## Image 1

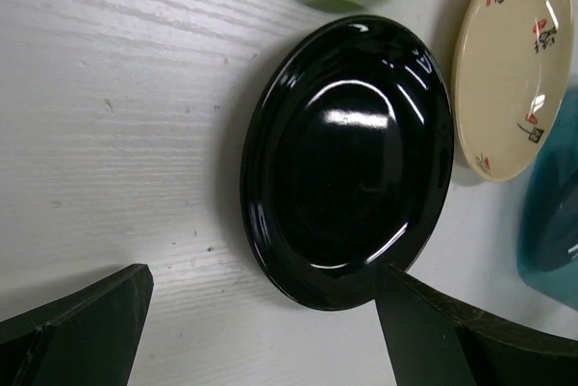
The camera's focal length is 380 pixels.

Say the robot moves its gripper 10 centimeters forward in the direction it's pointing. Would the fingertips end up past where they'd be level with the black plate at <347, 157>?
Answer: yes
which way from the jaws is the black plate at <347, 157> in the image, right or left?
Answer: right
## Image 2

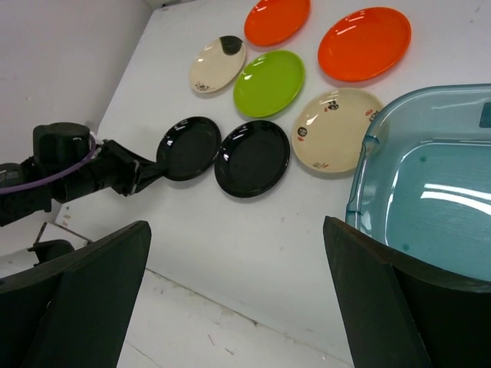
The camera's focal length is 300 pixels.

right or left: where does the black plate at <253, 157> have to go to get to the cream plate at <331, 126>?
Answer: right
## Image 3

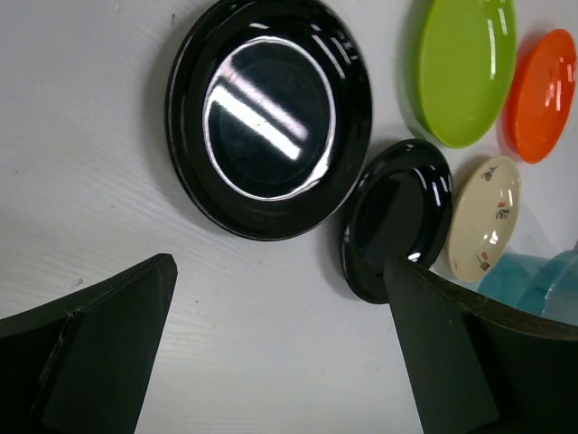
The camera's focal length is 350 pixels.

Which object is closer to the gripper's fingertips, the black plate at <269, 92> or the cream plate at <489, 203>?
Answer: the black plate
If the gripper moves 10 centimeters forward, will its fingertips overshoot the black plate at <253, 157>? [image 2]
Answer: no
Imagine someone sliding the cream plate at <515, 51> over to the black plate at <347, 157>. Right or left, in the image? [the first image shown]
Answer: left
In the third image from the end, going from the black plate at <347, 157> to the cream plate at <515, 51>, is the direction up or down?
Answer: up
